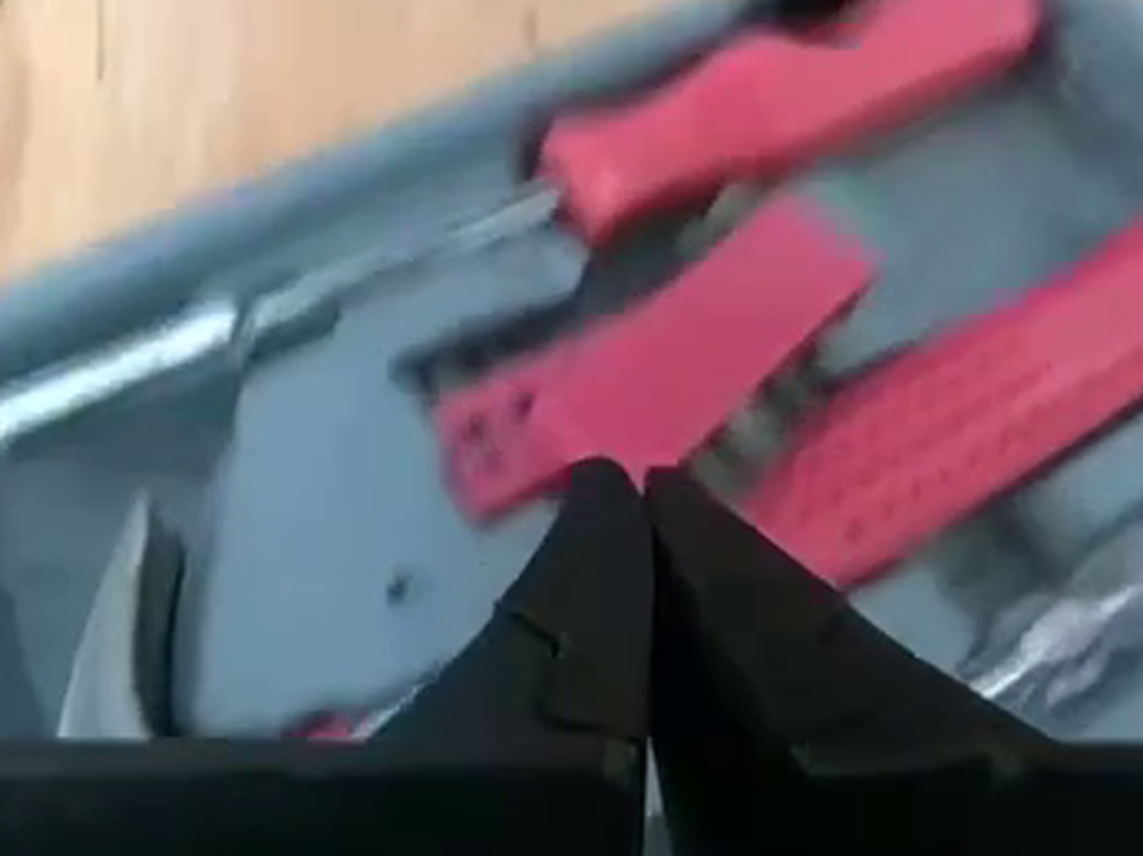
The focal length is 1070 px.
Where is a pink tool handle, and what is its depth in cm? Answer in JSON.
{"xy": [784, 97], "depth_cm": 16.4}
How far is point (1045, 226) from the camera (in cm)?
17.7
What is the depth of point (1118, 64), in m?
0.18
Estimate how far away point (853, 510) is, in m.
0.14
